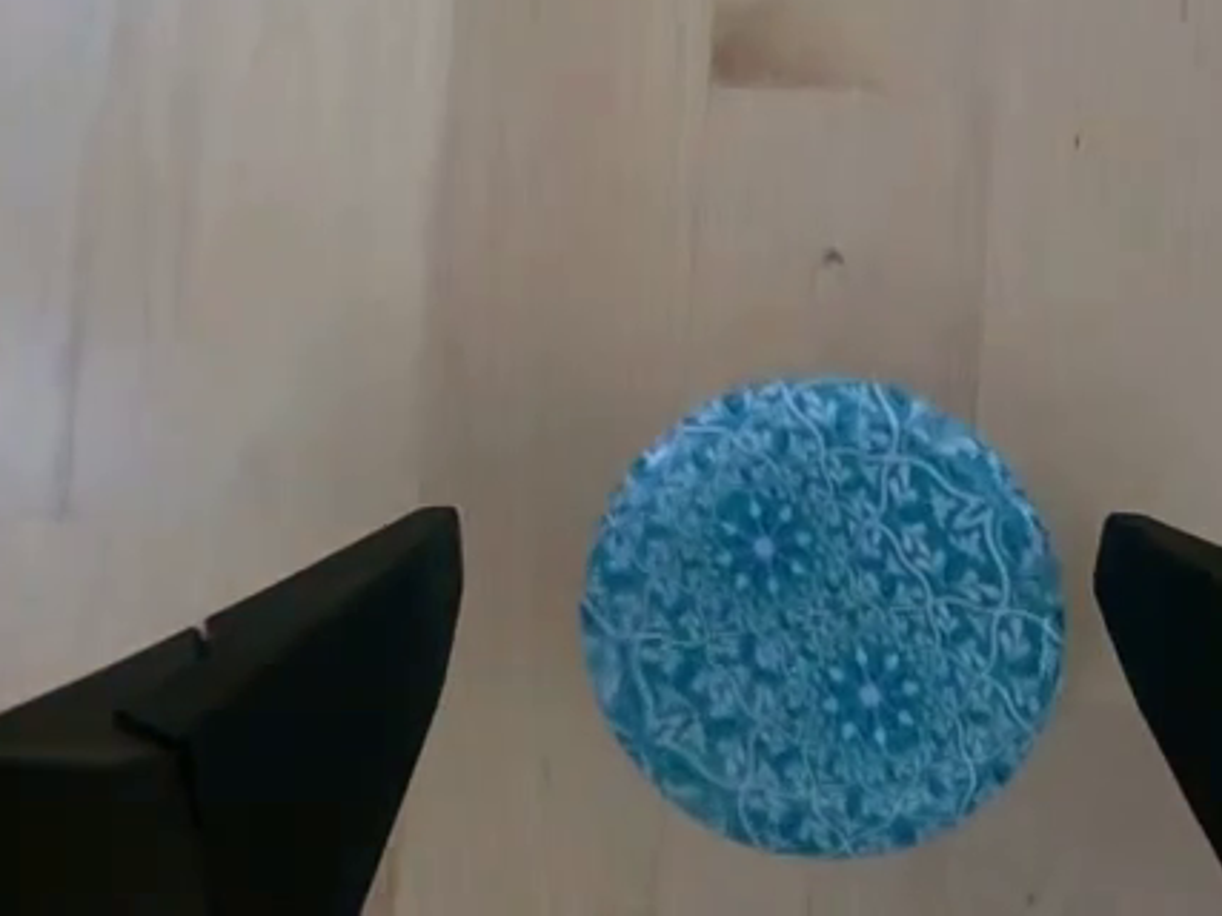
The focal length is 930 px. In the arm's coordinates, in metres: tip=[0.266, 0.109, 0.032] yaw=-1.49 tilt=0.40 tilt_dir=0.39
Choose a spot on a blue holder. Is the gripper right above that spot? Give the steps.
Blue holder: at (822, 619)
Where the gripper would land: (793, 546)
Gap right in the image ≈ 0.003 m
Gap up in the image ≈ -0.009 m
Image right, in the arm's axes = (cos(yaw), sin(yaw)) = (cos(-1.49), sin(-1.49)) = (0.081, -0.997)
Image up, in the arm's axes = (-sin(yaw), cos(yaw)) = (0.997, 0.081)
Move = gap right × image right + gap up × image up = 0.003 × (0.081, -0.997) + (-0.009) × (0.997, 0.081) = (-0.009, -0.004) m
New position = tip + move = (0.266, 0.109) + (-0.009, -0.004) = (0.257, 0.105) m
Distance to move = √((-0.009)² + (-0.004)²) = 0.010 m
Lined up (within 0.02 m)? 0.010 < 0.02, so yes
